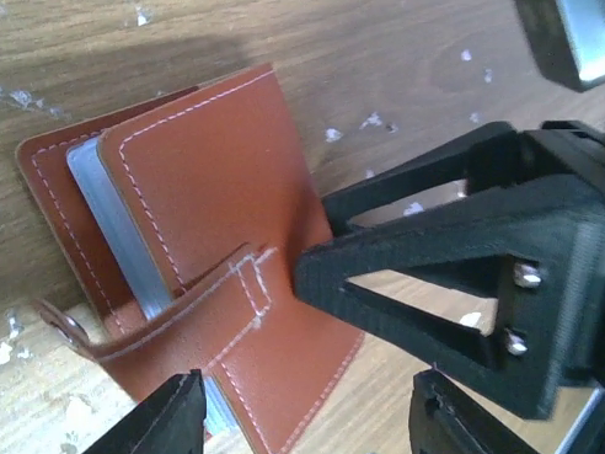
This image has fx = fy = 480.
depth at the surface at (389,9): 8.3 in
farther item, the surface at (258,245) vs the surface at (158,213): the surface at (258,245)
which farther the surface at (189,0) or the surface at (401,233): the surface at (189,0)
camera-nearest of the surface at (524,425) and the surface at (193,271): the surface at (193,271)
